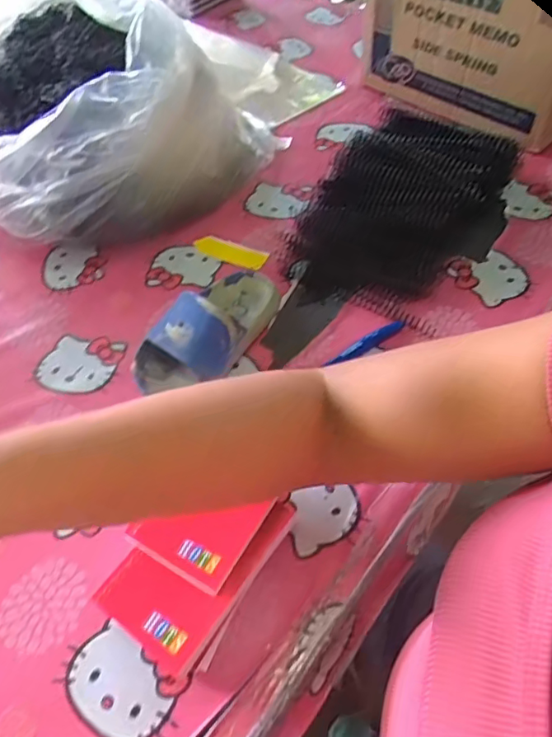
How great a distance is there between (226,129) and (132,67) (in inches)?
6.83

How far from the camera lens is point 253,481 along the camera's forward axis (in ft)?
0.971

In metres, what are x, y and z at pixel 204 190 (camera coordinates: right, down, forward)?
(-0.088, -0.221, 0.697)

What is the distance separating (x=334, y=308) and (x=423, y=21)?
1.334ft

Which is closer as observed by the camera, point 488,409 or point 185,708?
point 488,409

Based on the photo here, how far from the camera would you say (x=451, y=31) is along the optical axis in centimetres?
69.0

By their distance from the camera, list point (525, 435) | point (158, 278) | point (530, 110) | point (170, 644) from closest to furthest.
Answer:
point (525, 435) → point (170, 644) → point (158, 278) → point (530, 110)

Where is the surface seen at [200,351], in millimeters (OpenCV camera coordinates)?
(-68, -15, 504)

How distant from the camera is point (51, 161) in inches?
23.06

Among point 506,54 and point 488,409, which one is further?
point 506,54

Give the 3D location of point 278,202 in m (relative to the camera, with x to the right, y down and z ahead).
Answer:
(0.003, -0.207, 0.699)

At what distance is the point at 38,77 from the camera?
59.3 cm

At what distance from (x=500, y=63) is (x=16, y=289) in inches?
24.80

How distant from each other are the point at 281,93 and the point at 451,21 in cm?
30.7

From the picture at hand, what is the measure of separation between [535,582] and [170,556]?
0.786 ft

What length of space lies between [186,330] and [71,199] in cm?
20.4

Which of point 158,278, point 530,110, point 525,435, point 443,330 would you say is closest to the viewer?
point 525,435

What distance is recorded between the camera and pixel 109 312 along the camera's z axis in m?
0.601

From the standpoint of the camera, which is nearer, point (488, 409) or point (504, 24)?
point (488, 409)

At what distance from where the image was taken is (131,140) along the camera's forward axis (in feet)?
1.892

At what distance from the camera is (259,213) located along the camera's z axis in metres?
0.694

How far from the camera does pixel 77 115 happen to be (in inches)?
21.83

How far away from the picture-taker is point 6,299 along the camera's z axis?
62.8cm
